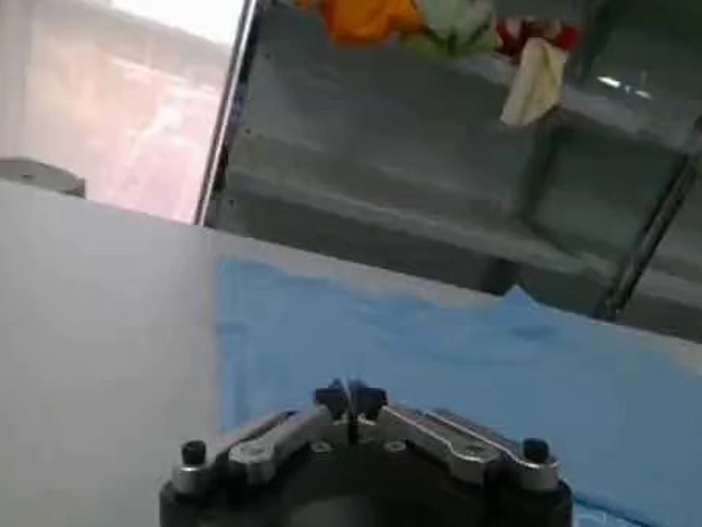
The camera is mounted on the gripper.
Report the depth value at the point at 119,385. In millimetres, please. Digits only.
272

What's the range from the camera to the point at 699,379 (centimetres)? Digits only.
60.6

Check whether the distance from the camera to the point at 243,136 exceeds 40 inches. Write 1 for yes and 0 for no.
1

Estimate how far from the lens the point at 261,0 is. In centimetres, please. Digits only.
84.4

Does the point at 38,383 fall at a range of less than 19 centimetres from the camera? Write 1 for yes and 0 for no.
0

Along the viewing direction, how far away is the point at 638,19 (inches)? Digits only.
54.8

